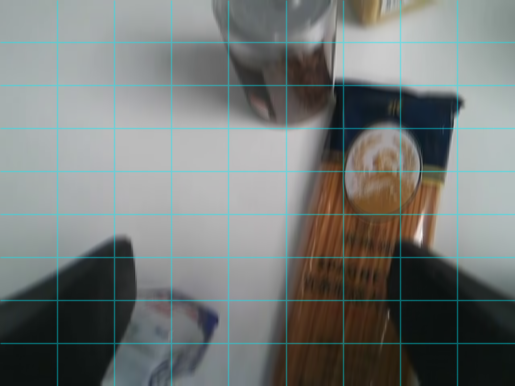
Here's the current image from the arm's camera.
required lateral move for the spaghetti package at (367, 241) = right
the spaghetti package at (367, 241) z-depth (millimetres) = 265
